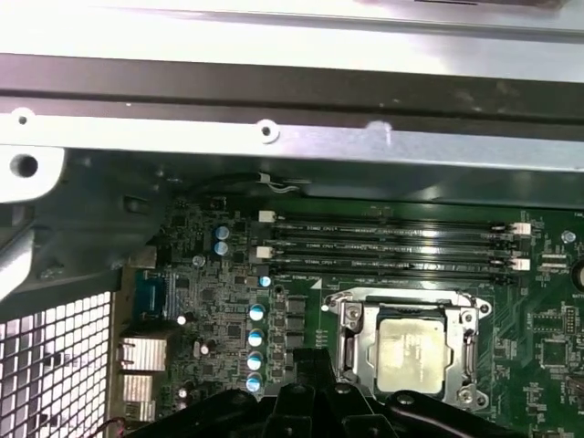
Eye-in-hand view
[request] Does the case wall at (275, 101) sit beyond the 20 cm mark from the camera? Yes or no?
[reply] no
[request] Between point (215, 372) and point (551, 17), which is nearer the lens?
[reply] point (215, 372)
[request] Tell me if point (57, 158) is nearer to the camera than 4 cm. Yes or no?
[reply] no
[request] Could you estimate how far point (481, 366) is from the camera?
[reply] 22.0 cm
